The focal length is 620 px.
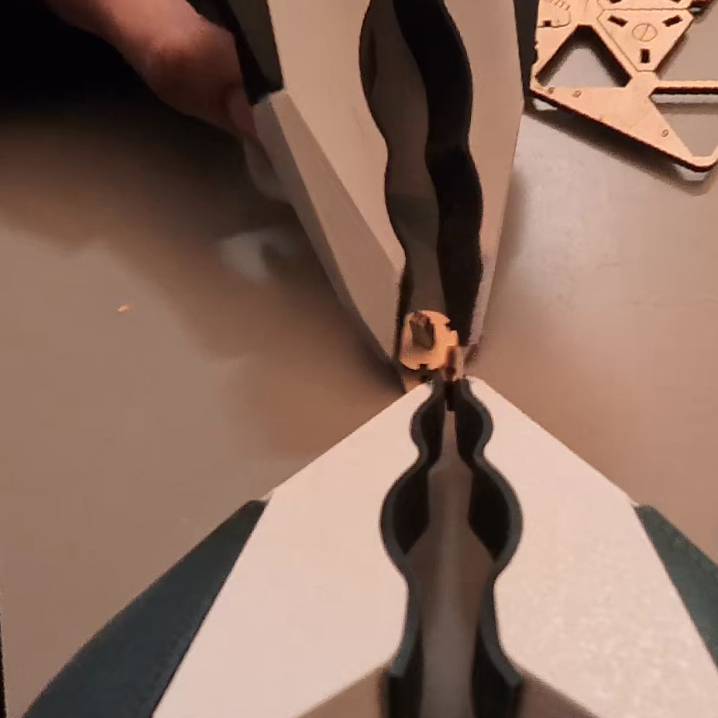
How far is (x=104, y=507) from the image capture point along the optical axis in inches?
7.18

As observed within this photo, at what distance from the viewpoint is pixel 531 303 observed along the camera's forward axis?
0.588 ft

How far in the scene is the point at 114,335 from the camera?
206 millimetres

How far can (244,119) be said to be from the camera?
0.175 meters

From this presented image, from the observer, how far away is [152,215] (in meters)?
0.223

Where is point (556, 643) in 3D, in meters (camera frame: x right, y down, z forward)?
(0.023, 0.033, 0.067)

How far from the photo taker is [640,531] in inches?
3.22

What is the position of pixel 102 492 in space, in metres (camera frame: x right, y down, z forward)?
(-0.070, 0.039, 0.184)

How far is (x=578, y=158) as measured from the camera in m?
0.197

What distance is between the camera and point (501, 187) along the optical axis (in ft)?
0.536

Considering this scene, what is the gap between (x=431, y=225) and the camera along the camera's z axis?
0.200m

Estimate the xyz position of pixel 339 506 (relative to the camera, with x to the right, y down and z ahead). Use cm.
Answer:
(-0.2, 2.3, 9.4)
